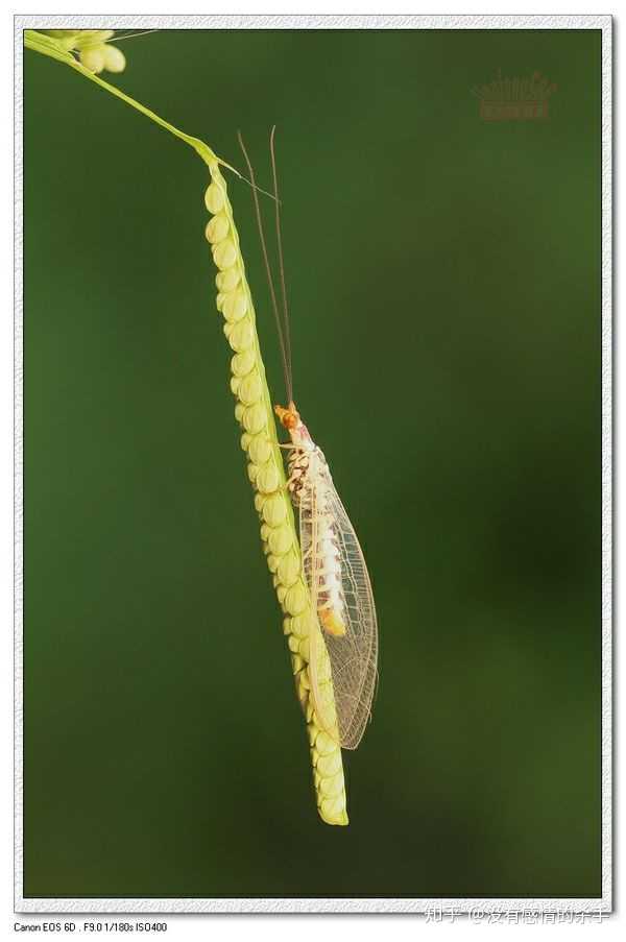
- Please tell me the depth of the lacewing insect at pixel <327, 545> as seen from the camera.
A) 8.2 centimetres
B) 5.1 centimetres
- A
- How far is the seed pod at pixel <272, 492> from me, looking through this camera?
A) 5.3 centimetres
B) 8.0 centimetres
C) 12.0 centimetres
- B
- Based on this photo, what's the distance between the seed pod at pixel <272, 492> and the surface at <419, 799>?
- 2.3 centimetres
- Quick one: depth of the surface at <263, 424>?
A) 4.0 centimetres
B) 15.6 centimetres
C) 2.1 centimetres
D) 7.9 centimetres
- D
- How far away from the viewer does the surface at <244, 362> sit?
A) 13.5 centimetres
B) 8.0 centimetres
C) 22.8 centimetres
D) 38.7 centimetres
- B
